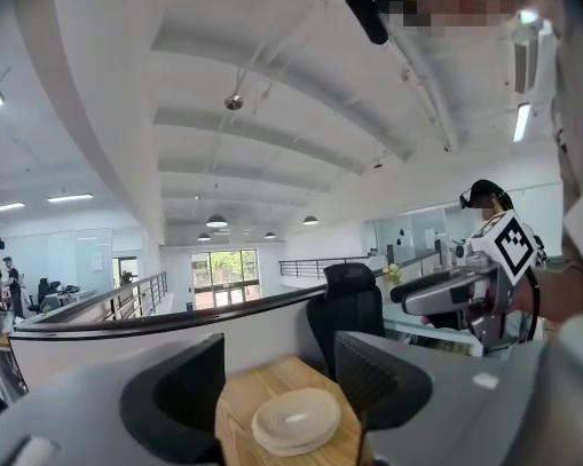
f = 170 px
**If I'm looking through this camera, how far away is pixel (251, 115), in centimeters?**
293.8 centimeters

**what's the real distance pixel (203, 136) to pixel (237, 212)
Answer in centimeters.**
355.4 centimeters

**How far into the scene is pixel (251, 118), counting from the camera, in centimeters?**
302.2 centimeters

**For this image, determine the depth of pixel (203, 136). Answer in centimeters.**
319.5 centimeters

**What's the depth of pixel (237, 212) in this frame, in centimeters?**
651.6 centimeters

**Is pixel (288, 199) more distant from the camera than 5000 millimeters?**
Yes

